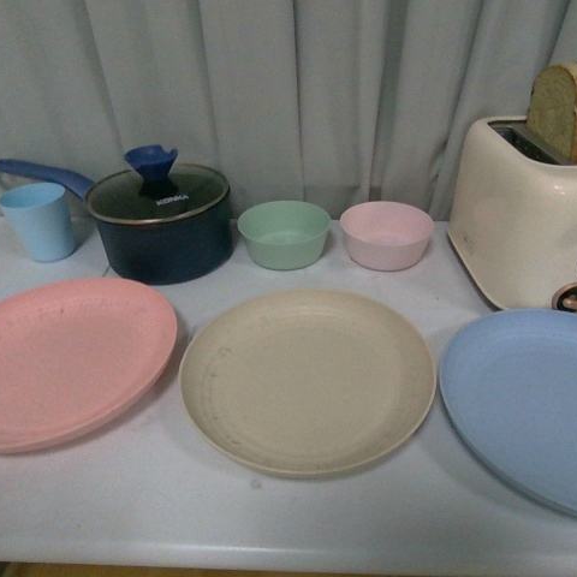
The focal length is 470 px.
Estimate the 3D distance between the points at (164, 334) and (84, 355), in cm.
7.6
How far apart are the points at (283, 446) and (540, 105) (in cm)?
46.1
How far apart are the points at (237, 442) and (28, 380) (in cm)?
23.5
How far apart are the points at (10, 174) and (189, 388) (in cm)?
46.3
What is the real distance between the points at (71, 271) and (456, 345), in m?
0.446
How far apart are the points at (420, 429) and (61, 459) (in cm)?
28.0
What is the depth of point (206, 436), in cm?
36.6
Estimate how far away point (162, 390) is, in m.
0.423
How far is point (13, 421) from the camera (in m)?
0.402
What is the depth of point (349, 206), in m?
0.672
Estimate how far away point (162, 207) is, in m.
0.550
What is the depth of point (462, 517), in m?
0.360
